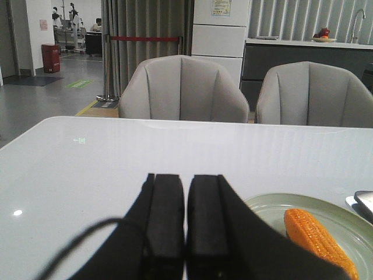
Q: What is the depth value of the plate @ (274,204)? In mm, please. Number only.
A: 444
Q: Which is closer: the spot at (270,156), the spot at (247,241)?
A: spot at (247,241)
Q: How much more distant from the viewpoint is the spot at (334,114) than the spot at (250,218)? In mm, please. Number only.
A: 1067
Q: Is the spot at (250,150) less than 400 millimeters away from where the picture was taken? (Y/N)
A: N
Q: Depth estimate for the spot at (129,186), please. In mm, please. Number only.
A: 508
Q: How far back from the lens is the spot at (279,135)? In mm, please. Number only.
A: 795
